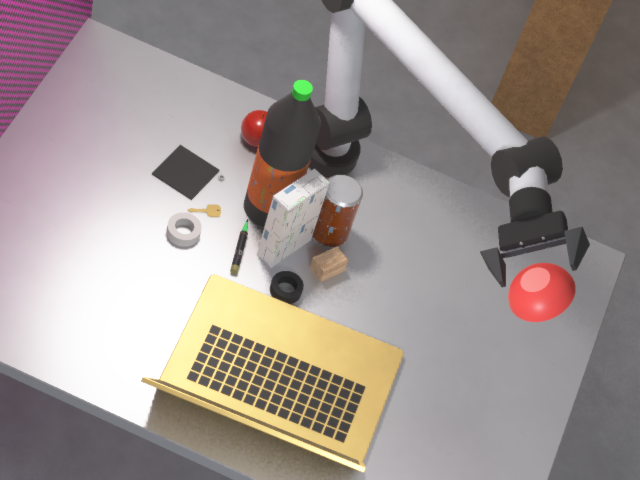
Across, is the roll of tape @ (289, 279) bigger than 0.3 ft? Answer in JSON.
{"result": false}
0.2 ft wide hole, the block @ (328, 264) pass or not
Answer in JSON.
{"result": true}
Okay, and how long is the block @ (328, 264) (feet)? Answer in JSON.
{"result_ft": 0.2}
